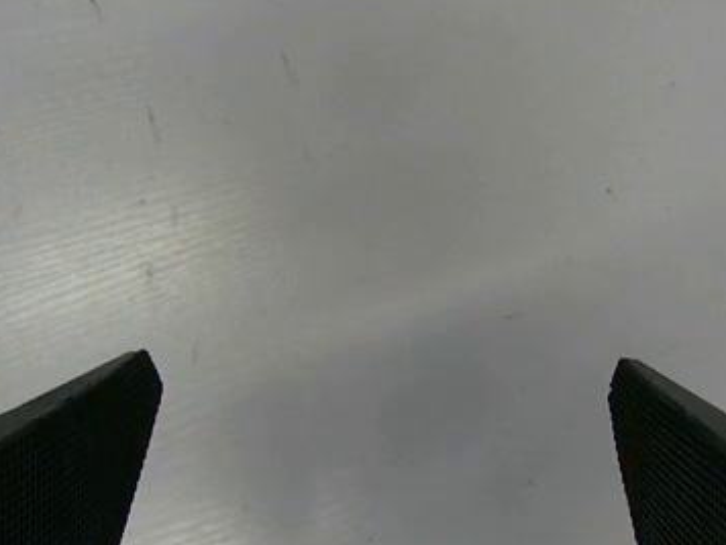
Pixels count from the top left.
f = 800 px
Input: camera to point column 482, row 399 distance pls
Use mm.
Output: Roughly 365 millimetres.
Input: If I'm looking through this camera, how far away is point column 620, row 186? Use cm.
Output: About 37.8 centimetres.
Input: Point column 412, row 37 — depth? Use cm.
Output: Close to 37.0 centimetres.
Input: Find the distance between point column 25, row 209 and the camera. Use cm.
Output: Looks like 34.6 centimetres.
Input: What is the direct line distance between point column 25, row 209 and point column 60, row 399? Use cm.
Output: Around 24.9 centimetres.
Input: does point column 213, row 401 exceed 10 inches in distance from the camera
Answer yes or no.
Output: Yes
